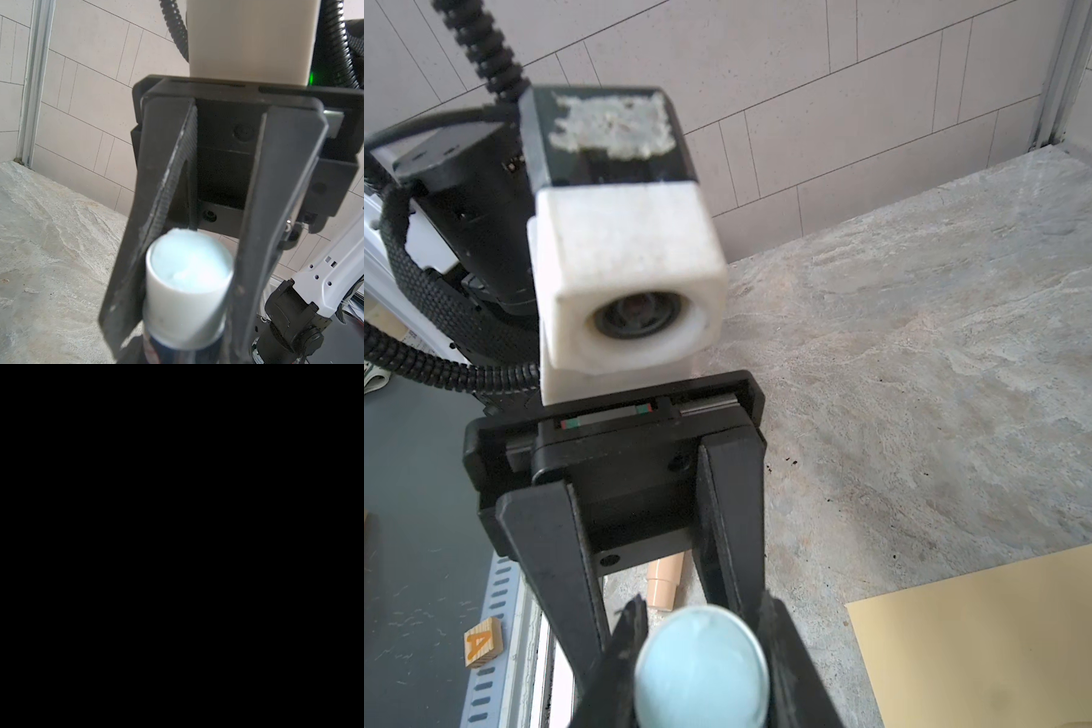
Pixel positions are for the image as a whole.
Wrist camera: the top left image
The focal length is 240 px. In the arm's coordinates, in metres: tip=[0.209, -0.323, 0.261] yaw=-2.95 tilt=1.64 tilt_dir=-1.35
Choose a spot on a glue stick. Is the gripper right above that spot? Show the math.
Glue stick: at (187, 282)
Where the gripper would land: (181, 349)
Offset right in the picture ≈ -0.014 m, after correcting for the viewing angle (in raw pixels, the point is right of the landing spot)
Offset up in the picture ≈ -0.018 m, after correcting for the viewing angle (in raw pixels, the point is above the landing spot)
Picture right, in the arm's axes = (cos(yaw), sin(yaw)) = (cos(-2.95), sin(-2.95)) = (-0.982, -0.190)
Picture up, in the arm's axes = (-sin(yaw), cos(yaw)) = (0.190, -0.982)
Move = offset right * picture right + offset up * picture up = -0.014 * (-0.982, -0.190) + (-0.018) * (0.190, -0.982) = (0.010, 0.020) m
New position = tip + move = (0.209, -0.323) + (0.010, 0.020) = (0.219, -0.303) m
Length of the move = sqrt(0.010^2 + 0.020^2) = 0.022 m
Lined up (within 0.02 m)? 0.022 >= 0.02, so no
